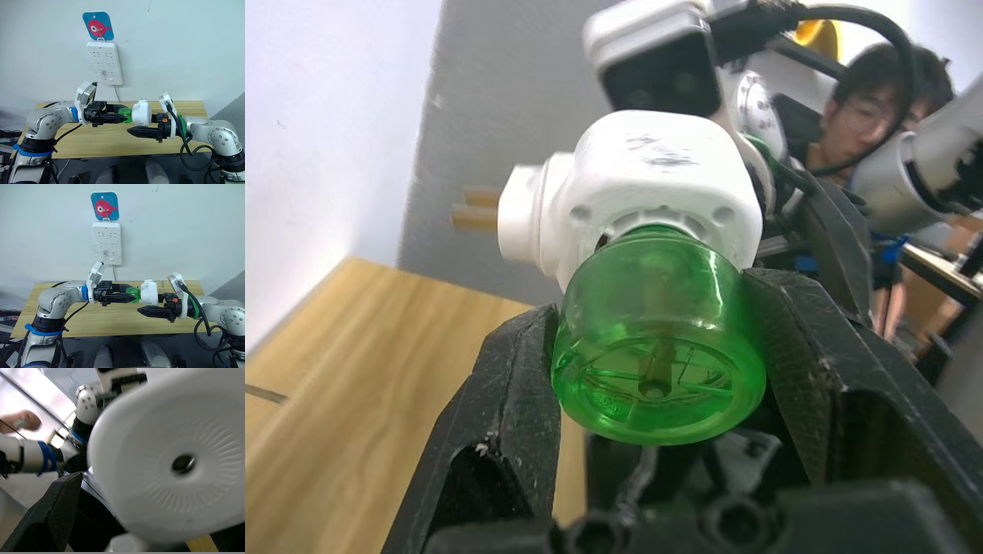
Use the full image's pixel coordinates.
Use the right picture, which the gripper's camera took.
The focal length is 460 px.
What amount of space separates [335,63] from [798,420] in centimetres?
37.2

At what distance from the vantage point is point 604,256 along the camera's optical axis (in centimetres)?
10.2

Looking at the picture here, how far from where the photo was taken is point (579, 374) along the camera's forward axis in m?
0.093

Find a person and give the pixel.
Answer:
[874, 93]

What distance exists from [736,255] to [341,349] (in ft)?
1.034

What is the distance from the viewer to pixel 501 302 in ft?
1.455

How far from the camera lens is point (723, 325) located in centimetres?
8.7

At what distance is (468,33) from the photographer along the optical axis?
1.656 feet

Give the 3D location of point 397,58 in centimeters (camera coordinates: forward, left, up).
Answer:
(41.6, 20.3, 20.4)

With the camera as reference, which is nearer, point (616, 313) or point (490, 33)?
point (616, 313)

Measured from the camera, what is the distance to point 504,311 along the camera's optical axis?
1.431ft

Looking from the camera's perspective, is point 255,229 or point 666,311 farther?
point 255,229

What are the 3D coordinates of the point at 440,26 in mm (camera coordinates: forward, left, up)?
(501, 196, 281)

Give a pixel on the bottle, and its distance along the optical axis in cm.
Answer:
(649,347), 8.8 cm

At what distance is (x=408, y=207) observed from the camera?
1.937ft

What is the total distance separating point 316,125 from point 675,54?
0.911ft

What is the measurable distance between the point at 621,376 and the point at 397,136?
1.566 ft

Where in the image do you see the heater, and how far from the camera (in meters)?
[649,191], 0.110 meters

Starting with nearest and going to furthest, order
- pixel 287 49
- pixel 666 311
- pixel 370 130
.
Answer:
pixel 666 311
pixel 287 49
pixel 370 130

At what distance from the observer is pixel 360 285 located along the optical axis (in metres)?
0.382
